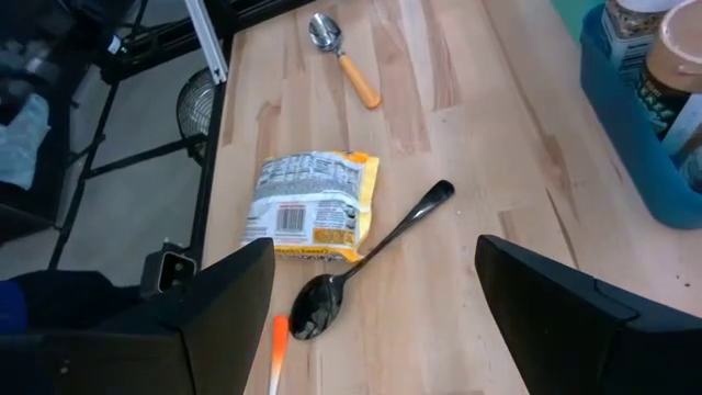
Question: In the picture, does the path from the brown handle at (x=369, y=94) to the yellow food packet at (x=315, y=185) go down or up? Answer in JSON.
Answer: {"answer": "down"}

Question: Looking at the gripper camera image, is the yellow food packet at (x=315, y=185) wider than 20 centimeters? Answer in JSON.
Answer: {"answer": false}

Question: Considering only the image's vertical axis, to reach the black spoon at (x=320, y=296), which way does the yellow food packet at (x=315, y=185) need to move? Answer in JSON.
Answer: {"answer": "down"}

